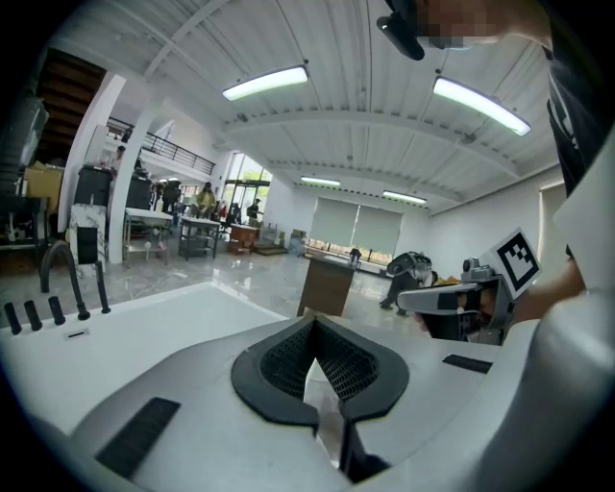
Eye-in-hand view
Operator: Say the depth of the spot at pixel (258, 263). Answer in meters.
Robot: 3.356 m
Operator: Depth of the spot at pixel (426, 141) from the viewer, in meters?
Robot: 1.753 m
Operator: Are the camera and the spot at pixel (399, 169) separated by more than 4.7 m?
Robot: no
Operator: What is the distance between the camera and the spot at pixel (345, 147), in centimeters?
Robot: 270.0 cm
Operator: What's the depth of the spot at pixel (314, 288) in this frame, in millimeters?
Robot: 1504 mm
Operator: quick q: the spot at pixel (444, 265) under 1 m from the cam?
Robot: no
